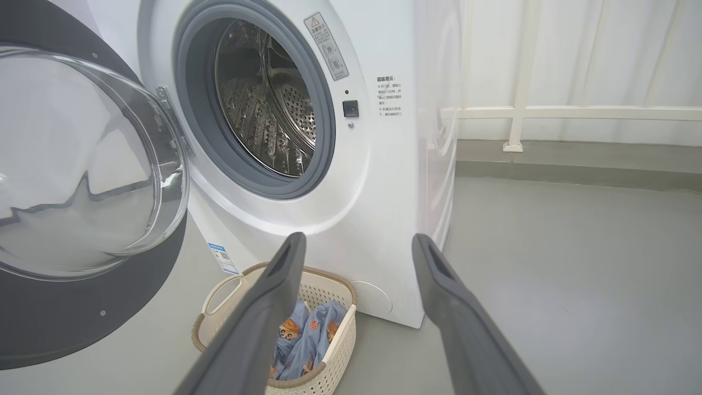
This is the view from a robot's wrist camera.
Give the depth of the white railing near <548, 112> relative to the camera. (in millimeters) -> Maybe 995mm.
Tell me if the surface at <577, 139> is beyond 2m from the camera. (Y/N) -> N
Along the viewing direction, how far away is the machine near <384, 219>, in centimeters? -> Roughly 43.7cm.
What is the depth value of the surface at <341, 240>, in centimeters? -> Its depth is about 50.9cm.
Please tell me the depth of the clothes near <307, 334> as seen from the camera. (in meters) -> Maybe 0.510m.
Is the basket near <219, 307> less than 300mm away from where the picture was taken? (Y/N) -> N
